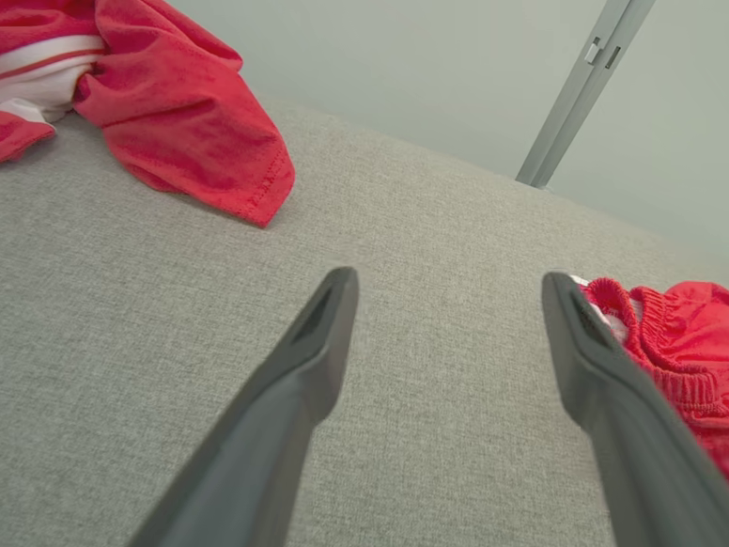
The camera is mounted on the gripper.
What is the distance between the camera and the surface at x=716, y=66? About 0.622 m
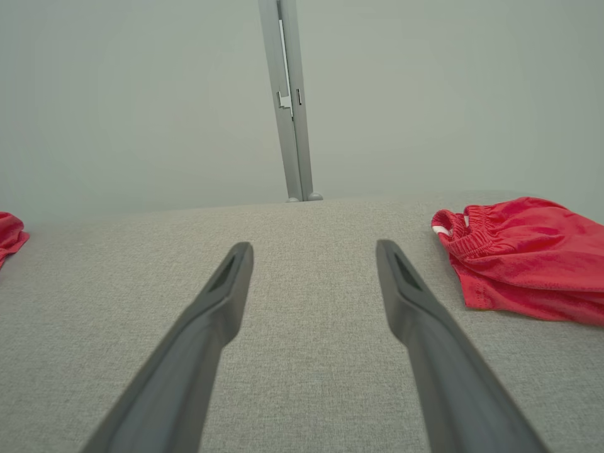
What is the distance between the camera and the surface at x=46, y=128? About 0.764 m
